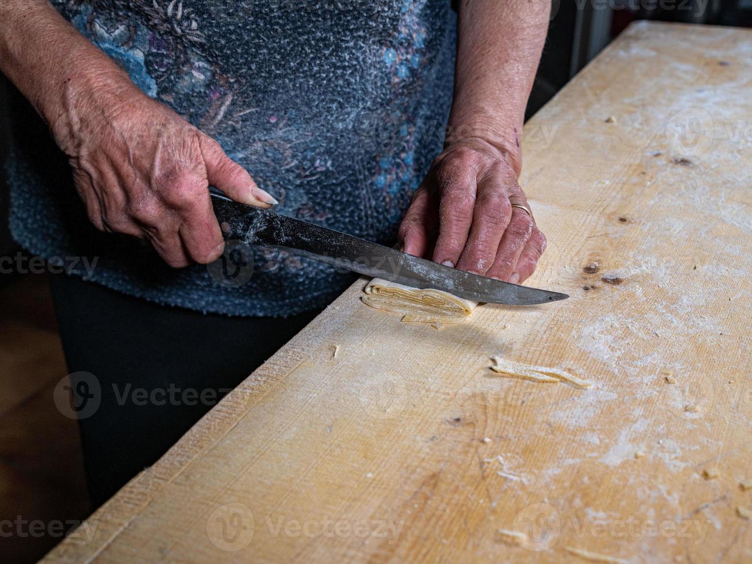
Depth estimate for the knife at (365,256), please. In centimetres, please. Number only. 61.2
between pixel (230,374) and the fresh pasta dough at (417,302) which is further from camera pixel (230,374)
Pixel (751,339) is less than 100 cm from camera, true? Yes
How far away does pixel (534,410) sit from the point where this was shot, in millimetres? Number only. 525
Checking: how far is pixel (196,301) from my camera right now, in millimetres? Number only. 775
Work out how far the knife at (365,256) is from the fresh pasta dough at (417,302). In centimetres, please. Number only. 4.8
